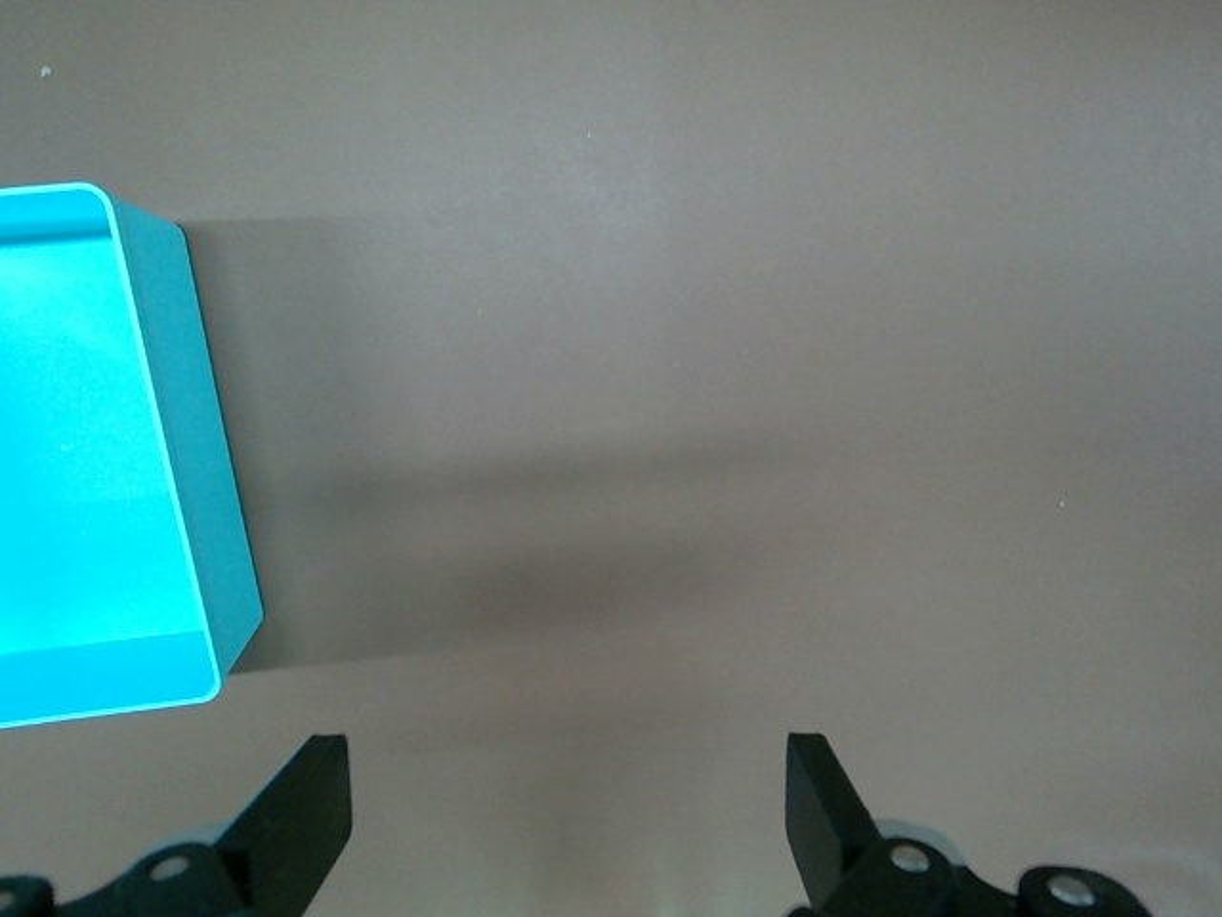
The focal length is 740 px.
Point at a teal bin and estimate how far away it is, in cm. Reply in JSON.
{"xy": [128, 591], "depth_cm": 56.2}
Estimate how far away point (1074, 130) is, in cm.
53.9
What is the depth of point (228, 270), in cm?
51.5
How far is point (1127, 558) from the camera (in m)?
0.62
